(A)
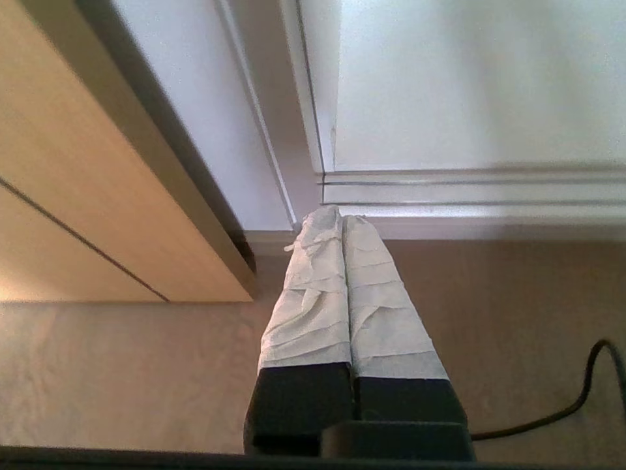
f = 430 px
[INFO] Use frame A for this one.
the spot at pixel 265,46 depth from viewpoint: 39.2 centimetres
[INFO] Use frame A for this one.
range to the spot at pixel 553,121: 76.2 centimetres
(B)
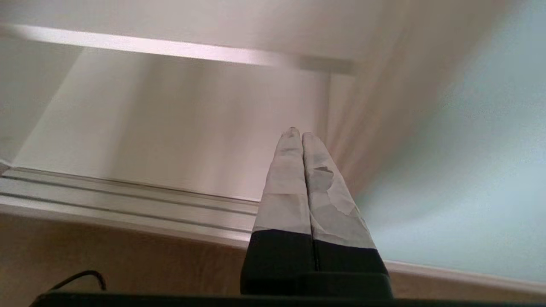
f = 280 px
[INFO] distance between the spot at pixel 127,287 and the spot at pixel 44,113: 52.6 centimetres
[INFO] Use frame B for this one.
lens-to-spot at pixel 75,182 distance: 66.3 centimetres
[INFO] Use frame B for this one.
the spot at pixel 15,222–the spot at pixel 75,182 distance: 20.2 centimetres
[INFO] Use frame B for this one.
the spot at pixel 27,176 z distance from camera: 66.6 centimetres
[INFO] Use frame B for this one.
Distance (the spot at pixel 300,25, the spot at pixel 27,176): 78.1 centimetres
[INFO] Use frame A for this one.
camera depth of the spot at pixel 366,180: 74.3 centimetres
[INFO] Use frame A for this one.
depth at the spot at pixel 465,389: 64.3 centimetres
